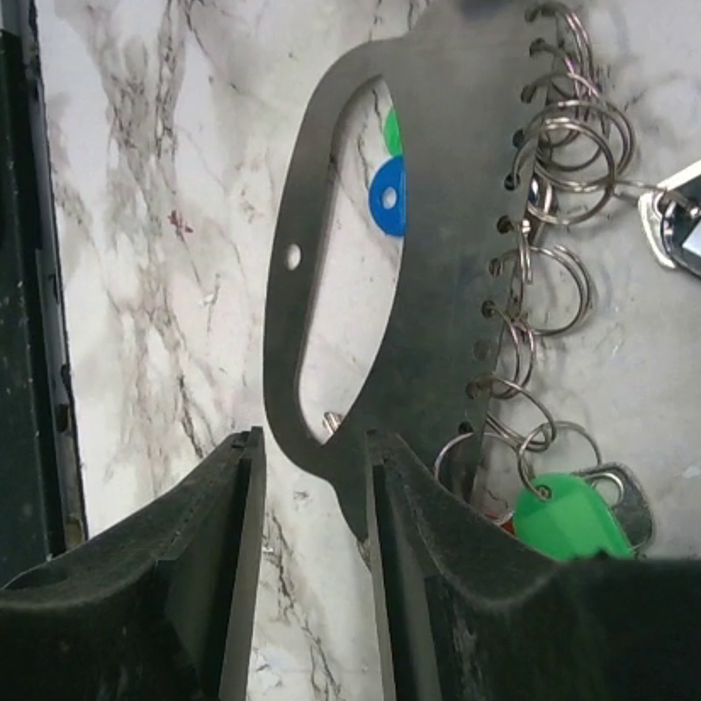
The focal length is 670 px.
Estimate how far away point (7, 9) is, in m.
0.33
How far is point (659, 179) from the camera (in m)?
0.15
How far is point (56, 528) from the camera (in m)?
0.29
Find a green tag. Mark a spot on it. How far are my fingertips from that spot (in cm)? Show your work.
Where the fingertips would meet: pixel (313, 448), depth ≈ 14.9 cm
Green tag: pixel (569, 525), depth ≈ 14.9 cm
Ahead = object depth − fingertip depth = 14.9 − 14.9 = 0.0 cm
Right of the fingertips ≈ 5.7 cm
Down from the fingertips ≈ 1.7 cm
Distance = √(ahead² + right² + down²) = √(0.0² + 5.7² + 1.7²) = 5.9 cm
